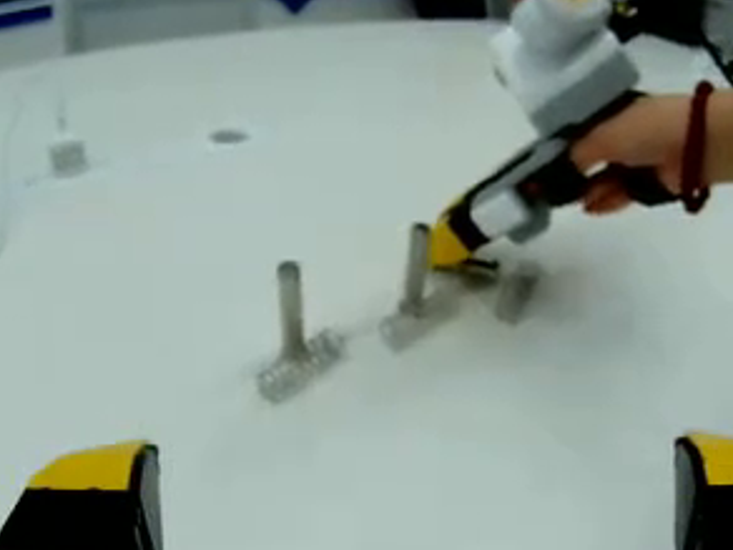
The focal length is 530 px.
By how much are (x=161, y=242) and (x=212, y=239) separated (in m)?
0.038

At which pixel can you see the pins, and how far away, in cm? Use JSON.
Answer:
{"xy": [292, 310], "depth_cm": 26.7}

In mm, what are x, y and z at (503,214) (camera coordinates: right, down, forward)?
(75, -32, 283)

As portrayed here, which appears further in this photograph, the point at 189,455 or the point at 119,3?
the point at 119,3

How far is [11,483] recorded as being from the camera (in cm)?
20.0

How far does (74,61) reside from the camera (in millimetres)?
821

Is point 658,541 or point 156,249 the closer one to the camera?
point 658,541

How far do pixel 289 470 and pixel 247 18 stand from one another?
42.26 inches

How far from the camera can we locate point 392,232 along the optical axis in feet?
1.307

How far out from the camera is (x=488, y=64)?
0.880 m

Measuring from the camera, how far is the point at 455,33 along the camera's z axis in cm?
111.3

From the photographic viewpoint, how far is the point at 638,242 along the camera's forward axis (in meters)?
0.400

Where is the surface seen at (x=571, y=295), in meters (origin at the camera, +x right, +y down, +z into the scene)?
(0.137, 0.016, 0.342)

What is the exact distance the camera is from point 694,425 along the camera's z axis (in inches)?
9.58

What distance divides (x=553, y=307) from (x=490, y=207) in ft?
0.297

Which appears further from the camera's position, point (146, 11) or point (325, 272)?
point (146, 11)

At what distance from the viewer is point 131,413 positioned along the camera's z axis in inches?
9.74
